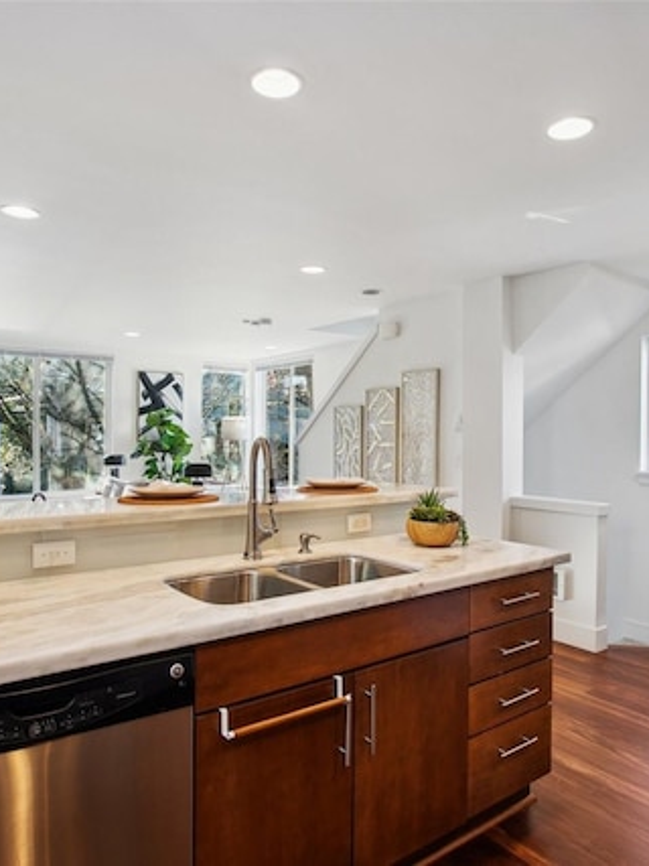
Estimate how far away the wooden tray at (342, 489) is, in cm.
269.8
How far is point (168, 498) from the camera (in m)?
2.168
